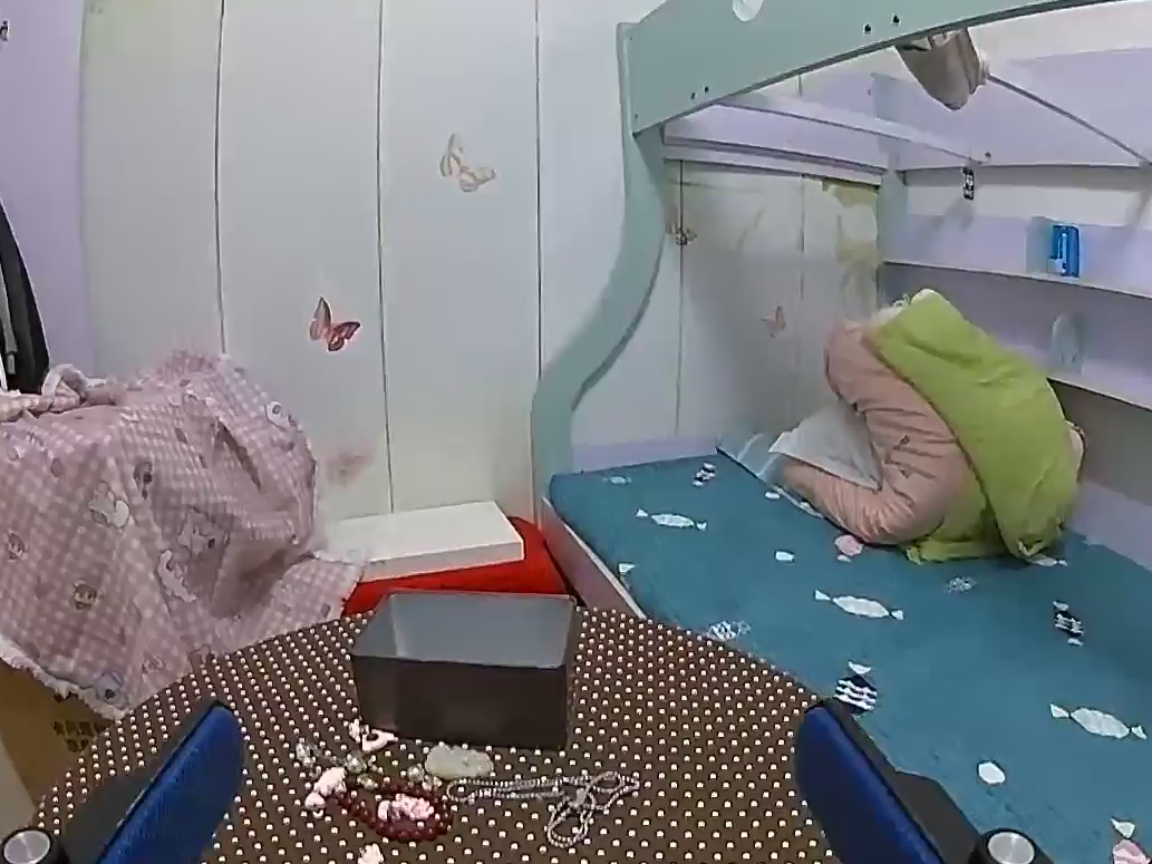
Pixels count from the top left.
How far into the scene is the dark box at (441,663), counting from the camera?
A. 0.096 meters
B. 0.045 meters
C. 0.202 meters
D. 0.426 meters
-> D.
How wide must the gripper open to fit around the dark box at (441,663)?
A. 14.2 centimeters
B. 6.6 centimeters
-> A.
